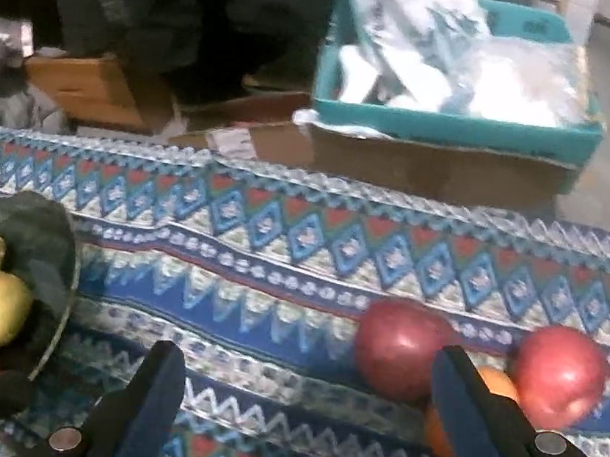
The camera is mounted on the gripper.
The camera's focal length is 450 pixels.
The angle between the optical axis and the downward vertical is 33 deg.
